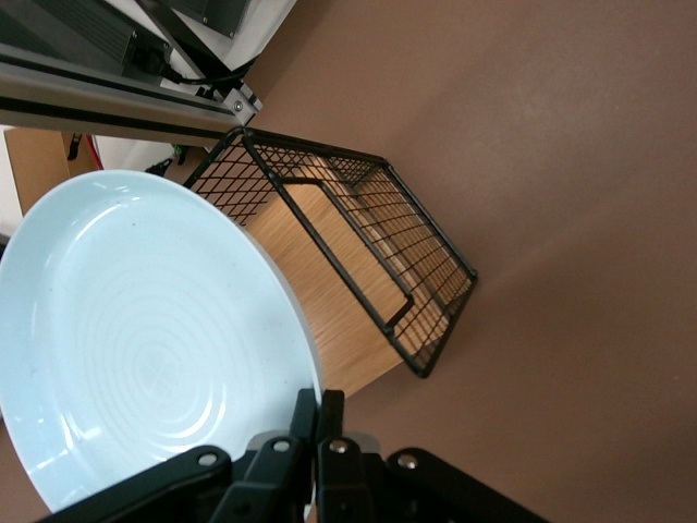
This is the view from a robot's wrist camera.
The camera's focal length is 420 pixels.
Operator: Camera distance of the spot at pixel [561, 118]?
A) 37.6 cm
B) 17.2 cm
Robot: A
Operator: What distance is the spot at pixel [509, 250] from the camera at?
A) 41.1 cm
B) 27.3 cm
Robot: A
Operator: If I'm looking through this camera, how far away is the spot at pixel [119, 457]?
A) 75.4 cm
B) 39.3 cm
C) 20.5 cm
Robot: C
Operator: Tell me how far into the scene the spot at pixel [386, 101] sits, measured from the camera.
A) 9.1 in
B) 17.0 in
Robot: B
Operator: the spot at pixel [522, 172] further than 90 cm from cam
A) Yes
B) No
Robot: B
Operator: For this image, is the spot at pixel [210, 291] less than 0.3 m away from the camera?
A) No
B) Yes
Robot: B
